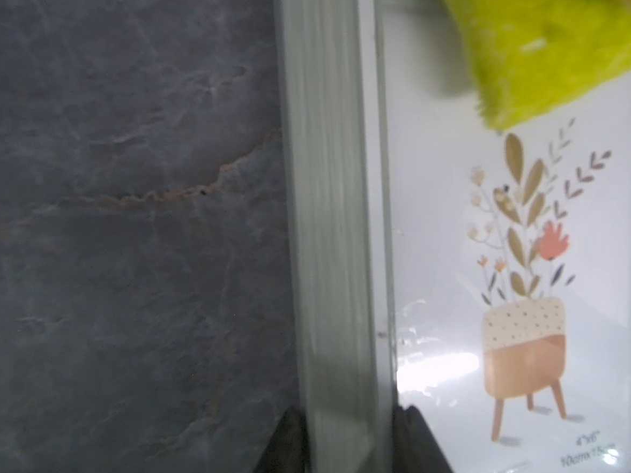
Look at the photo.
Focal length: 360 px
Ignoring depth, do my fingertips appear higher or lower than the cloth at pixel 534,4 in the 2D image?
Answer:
lower
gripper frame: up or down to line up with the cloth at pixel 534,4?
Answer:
up
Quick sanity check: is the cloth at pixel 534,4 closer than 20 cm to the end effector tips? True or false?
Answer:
true
